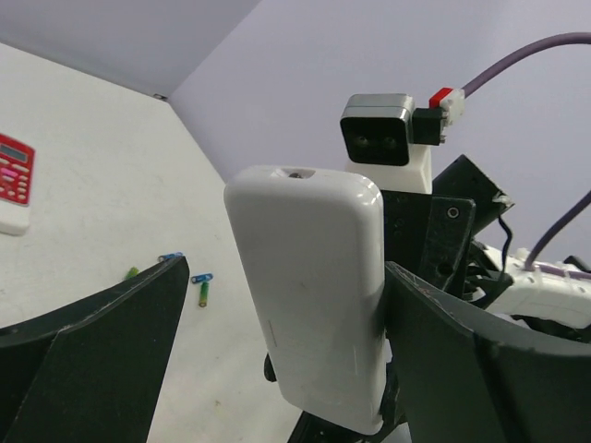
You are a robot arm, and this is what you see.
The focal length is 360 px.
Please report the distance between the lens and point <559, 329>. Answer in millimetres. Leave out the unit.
441
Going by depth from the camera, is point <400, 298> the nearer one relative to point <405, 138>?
Yes.
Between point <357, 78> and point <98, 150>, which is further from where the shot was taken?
point <357, 78>
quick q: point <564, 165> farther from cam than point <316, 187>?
Yes.
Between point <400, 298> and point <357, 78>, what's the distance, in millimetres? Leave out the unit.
749
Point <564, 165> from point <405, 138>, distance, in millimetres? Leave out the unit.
647
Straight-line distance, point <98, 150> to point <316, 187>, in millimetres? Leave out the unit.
545
